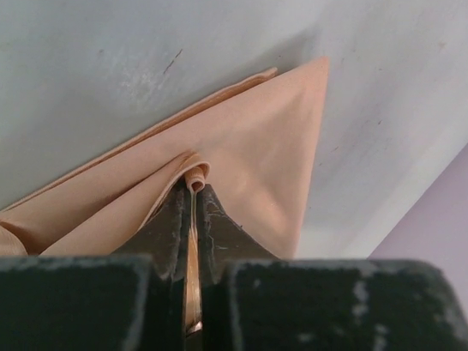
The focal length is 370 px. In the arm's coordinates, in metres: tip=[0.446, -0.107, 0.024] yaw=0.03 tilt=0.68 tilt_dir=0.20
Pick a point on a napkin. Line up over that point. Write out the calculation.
Napkin: pixel (246, 145)
Spot straight below the gripper: (179, 174)
Gap right in the image: about 0.027 m
Gap up in the image: about 0.007 m
Image right, in the arm's axes = (cos(yaw), sin(yaw)) = (cos(0.03), sin(0.03)) = (1.000, 0.030)
Image up, in the arm's axes = (-sin(yaw), cos(yaw)) = (-0.030, 1.000)
Move = gap right * image right + gap up * image up = 0.027 * (1.000, 0.030) + 0.007 * (-0.030, 1.000) = (0.027, 0.008) m
New position = tip + move = (0.446, -0.107) + (0.027, 0.008) = (0.473, -0.099) m
Distance to move = sqrt(0.027^2 + 0.008^2) = 0.028 m
Already lined up (within 0.02 m)? 0.028 >= 0.02, so no
